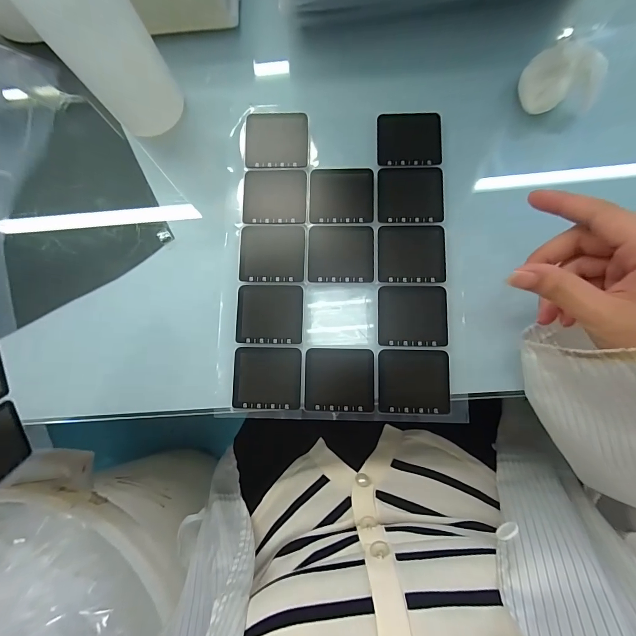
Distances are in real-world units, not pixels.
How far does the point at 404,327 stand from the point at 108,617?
0.659 meters

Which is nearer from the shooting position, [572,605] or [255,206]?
[572,605]

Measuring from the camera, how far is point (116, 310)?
1.229ft

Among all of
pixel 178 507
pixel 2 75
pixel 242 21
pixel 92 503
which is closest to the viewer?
pixel 242 21

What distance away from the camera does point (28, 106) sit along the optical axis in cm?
43.0

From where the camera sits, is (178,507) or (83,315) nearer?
(83,315)

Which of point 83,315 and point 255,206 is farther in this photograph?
point 83,315

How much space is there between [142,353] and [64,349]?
0.255ft

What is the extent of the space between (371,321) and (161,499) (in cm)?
58.1

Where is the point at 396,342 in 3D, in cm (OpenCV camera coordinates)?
(6.4, 2.0, 28.4)

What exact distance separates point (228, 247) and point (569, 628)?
34.6cm

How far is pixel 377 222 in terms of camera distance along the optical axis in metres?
0.299

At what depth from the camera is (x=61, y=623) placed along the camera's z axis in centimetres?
52.5

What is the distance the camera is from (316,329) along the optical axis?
11.36 inches

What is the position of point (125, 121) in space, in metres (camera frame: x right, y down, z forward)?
(-0.172, -0.176, 0.311)

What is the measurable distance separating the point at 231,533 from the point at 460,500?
0.227 metres

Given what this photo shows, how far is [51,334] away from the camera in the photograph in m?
0.321

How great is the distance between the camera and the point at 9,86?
1.339 ft

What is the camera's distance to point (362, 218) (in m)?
0.301

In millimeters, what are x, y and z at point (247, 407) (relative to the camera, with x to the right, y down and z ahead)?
(-58, 73, 283)

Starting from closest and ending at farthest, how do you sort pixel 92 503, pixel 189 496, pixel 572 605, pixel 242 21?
pixel 572 605 < pixel 242 21 < pixel 92 503 < pixel 189 496

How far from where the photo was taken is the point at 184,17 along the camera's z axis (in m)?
0.311

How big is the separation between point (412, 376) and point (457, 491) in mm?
129
